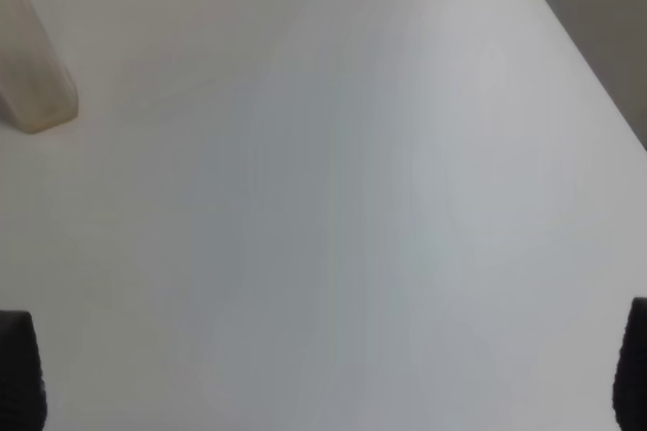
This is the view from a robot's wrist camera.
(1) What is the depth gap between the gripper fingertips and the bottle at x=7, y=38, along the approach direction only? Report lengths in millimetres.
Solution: Around 338 millimetres.
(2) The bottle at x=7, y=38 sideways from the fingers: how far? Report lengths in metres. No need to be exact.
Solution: Left 0.18 metres.
